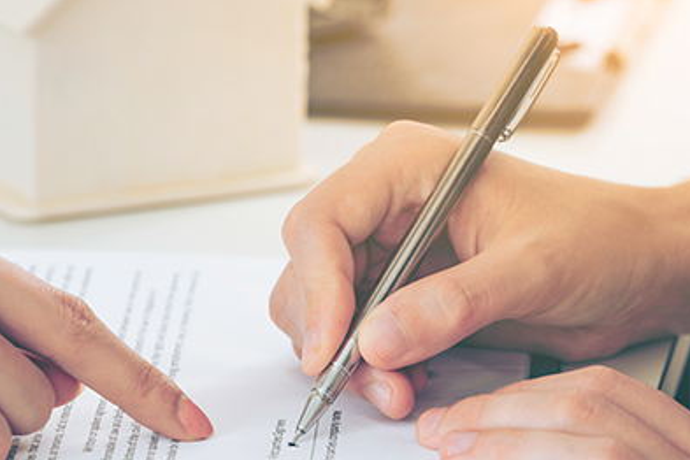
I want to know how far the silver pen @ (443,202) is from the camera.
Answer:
19.7 inches
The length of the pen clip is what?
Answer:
1.2 inches
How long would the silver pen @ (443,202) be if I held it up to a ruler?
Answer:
5.5 inches
